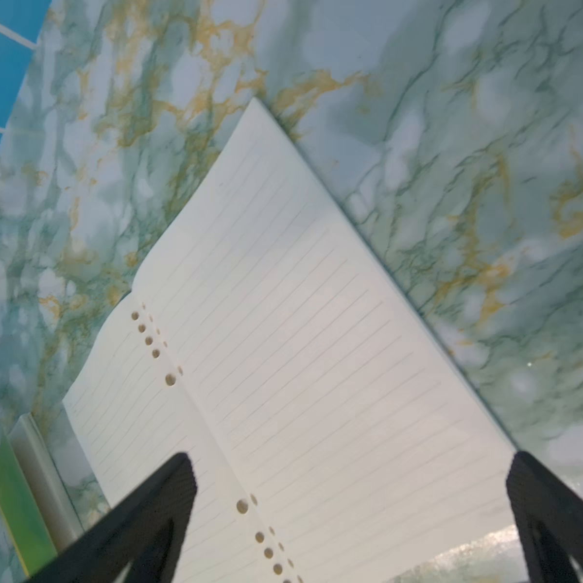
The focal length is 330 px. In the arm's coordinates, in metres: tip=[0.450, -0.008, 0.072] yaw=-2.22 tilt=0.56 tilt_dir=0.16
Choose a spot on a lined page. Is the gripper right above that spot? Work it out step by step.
Lined page: pixel (134, 420)
Where the gripper would land: (393, 394)
Error right in the image ≈ -0.186 m
Error up in the image ≈ -0.049 m
Image right, in the arm's axes = (cos(yaw), sin(yaw)) = (cos(-2.22), sin(-2.22)) = (-0.605, -0.797)
Image up, in the arm's axes = (-sin(yaw), cos(yaw)) = (0.797, -0.605)
Move = error right × image right + error up × image up = -0.186 × (-0.605, -0.797) + (-0.049) × (0.797, -0.605) = (0.073, 0.178) m
New position = tip + move = (0.450, -0.008) + (0.073, 0.178) = (0.523, 0.170) m
Distance to move = √(0.073² + 0.178²) = 0.192 m
Lined up (within 0.02 m)? 0.192 ≥ 0.02, so no
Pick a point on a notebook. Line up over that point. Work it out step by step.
Notebook: pixel (267, 361)
Where the gripper would land: (393, 394)
Error right in the image ≈ -0.069 m
Error up in the image ≈ 0.005 m
Image right, in the arm's axes = (cos(yaw), sin(yaw)) = (cos(-2.22), sin(-2.22)) = (-0.605, -0.797)
Image up, in the arm's axes = (-sin(yaw), cos(yaw)) = (0.797, -0.605)
Move = error right × image right + error up × image up = -0.069 × (-0.605, -0.797) + 0.005 × (0.797, -0.605) = (0.046, 0.052) m
New position = tip + move = (0.450, -0.008) + (0.046, 0.052) = (0.496, 0.044) m
Distance to move = √(0.046² + 0.052²) = 0.069 m
Lined up to begin with (within 0.02 m)? 0.069 ≥ 0.02, so no
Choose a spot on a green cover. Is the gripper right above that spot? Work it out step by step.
Green cover: pixel (14, 499)
Where the gripper would land: (393, 394)
Error right in the image ≈ -0.383 m
Error up in the image ≈ -0.168 m
Image right, in the arm's axes = (cos(yaw), sin(yaw)) = (cos(-2.22), sin(-2.22)) = (-0.605, -0.797)
Image up, in the arm's axes = (-sin(yaw), cos(yaw)) = (0.797, -0.605)
Move = error right × image right + error up × image up = -0.383 × (-0.605, -0.797) + (-0.168) × (0.797, -0.605) = (0.098, 0.407) m
New position = tip + move = (0.450, -0.008) + (0.098, 0.407) = (0.548, 0.399) m
Distance to move = √(0.098² + 0.407²) = 0.419 m
Lined up (within 0.02 m)? 0.419 ≥ 0.02, so no
